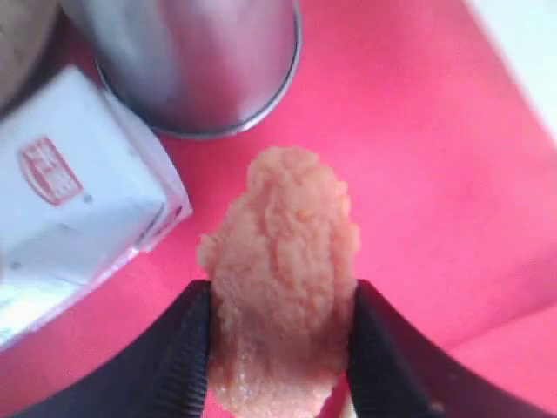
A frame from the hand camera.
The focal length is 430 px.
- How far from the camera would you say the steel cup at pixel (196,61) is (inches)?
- 4.4 inches
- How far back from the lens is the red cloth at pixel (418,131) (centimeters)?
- 16.0 centimeters
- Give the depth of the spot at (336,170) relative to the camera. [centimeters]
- 15.9 centimeters
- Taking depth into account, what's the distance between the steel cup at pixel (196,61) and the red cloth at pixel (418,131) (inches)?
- 3.5 inches
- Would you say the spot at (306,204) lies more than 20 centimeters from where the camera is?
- no
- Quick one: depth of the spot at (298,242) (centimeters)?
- 10.0 centimeters
